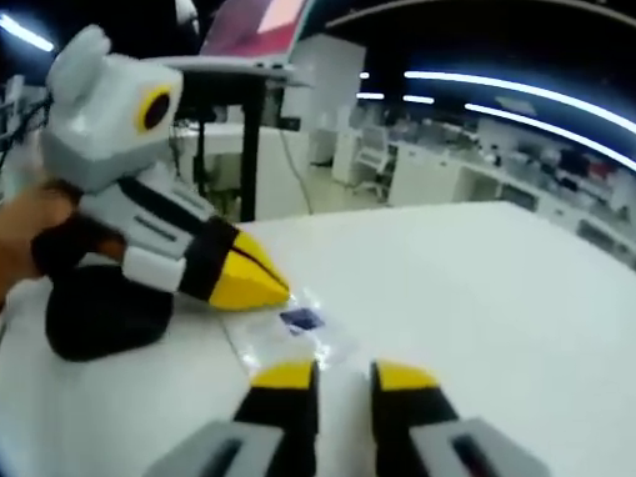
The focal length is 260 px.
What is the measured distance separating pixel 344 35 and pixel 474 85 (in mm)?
2603

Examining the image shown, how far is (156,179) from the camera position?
146 millimetres

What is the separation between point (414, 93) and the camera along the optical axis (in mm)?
4455

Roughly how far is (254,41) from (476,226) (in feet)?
1.587

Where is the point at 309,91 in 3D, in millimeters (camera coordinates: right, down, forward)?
(-195, -2373, 3774)

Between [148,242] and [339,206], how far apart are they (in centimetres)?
264.7

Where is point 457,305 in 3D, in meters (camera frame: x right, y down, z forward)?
(0.116, 0.056, 0.191)

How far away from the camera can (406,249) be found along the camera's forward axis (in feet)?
0.916

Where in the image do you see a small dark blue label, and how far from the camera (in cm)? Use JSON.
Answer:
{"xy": [300, 322], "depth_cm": 16.3}

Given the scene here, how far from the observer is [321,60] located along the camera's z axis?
11.759 feet

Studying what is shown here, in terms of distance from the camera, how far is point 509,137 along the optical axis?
3.697 meters

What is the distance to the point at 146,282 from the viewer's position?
0.373ft

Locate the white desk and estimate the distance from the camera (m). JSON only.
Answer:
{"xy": [511, 315], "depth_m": 0.179}

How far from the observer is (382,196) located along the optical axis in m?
3.145

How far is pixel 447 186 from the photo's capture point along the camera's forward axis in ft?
7.180

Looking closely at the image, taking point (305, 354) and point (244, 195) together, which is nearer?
point (305, 354)

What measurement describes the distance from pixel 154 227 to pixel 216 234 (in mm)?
41

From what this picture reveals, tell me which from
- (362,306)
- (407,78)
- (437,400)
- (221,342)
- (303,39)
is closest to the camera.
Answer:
(437,400)

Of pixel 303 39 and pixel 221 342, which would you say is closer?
pixel 221 342
